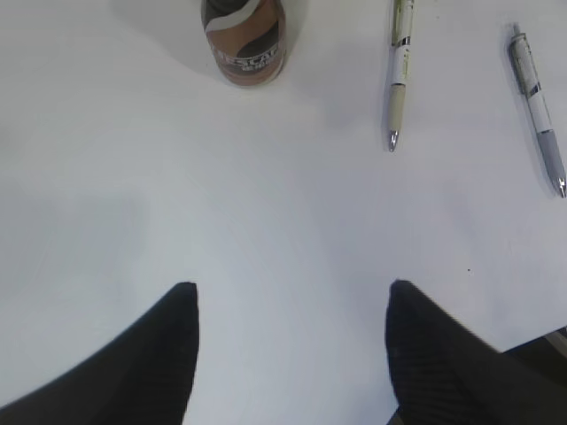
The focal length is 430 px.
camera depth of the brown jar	0.28 m
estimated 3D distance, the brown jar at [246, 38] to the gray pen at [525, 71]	0.24 m
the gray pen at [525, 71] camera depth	0.37 m
